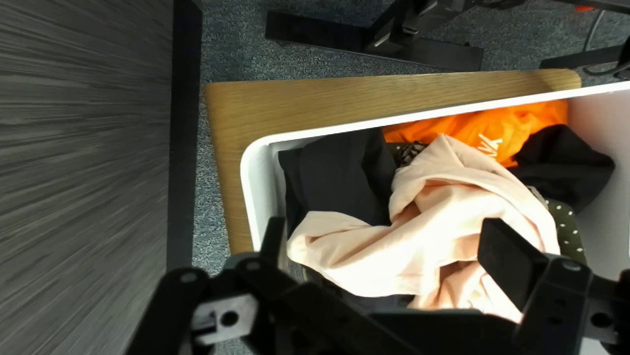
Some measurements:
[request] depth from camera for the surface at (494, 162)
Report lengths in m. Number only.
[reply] 0.310
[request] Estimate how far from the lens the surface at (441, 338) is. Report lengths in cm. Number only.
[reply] 8.7
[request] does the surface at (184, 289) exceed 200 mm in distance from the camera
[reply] No.
